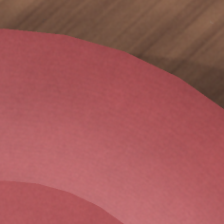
1. Estimate depth: the point at (161,59).
18.9 centimetres.
2. How far is the point at (134,125) from the point at (161,59)?
3.1 centimetres.
3. Tell me the distance from the viewpoint to the point at (11,48).
16.4 centimetres.
4. Find the depth of the point at (136,101).
17.0 centimetres.
